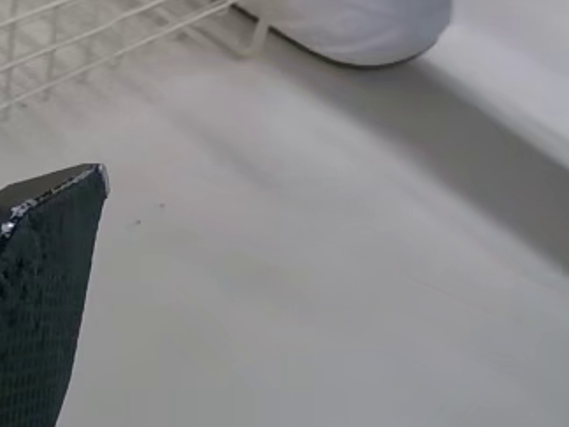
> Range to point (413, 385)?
From the lens, point (413, 385) is about 18.5 cm away.
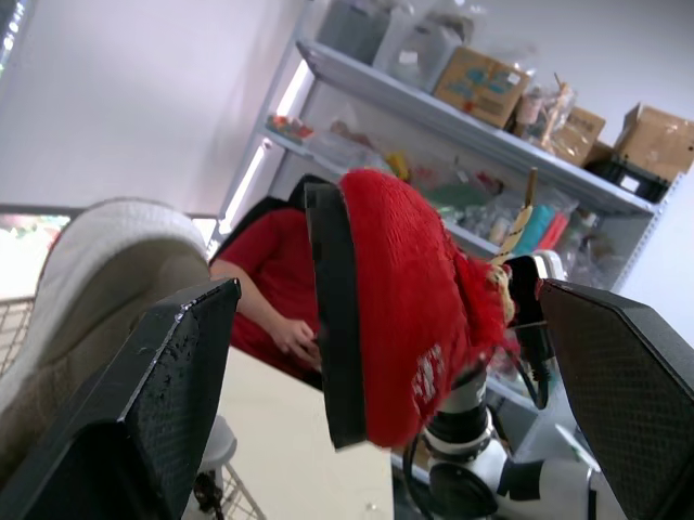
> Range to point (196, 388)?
From the lens, point (196, 388) is about 7.7 cm away.
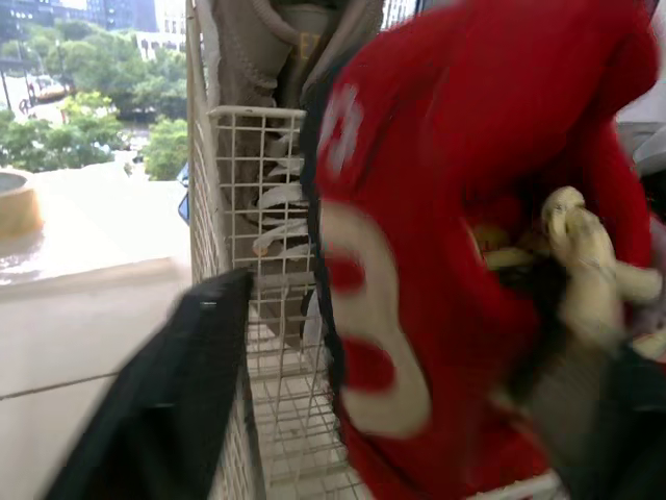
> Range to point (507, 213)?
From the lens, point (507, 213) is about 9.3 cm away.
